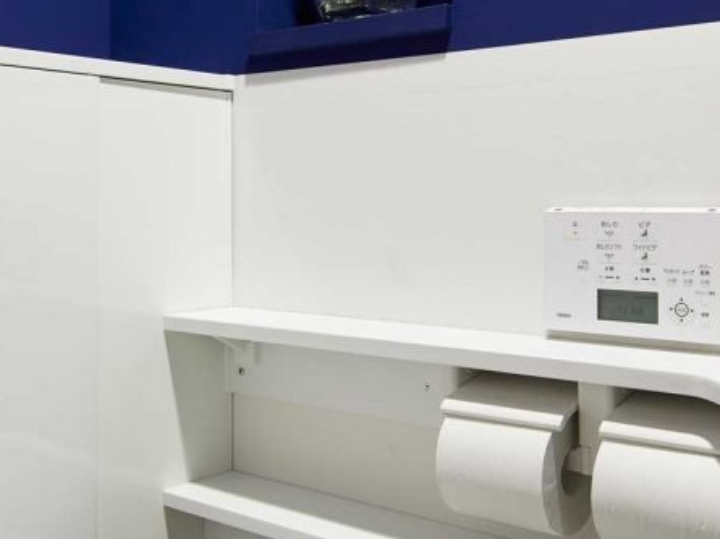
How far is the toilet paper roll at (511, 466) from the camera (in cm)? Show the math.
Edges: (511, 378), (511, 530)
Physical size: about 16.3 cm
Size in pixels = 530 - 378 = 152 px
Focal length: about 990 px
Depth = focal length * physical size / size in pixels = 990 * 16.3 / 152 = 106.2 cm
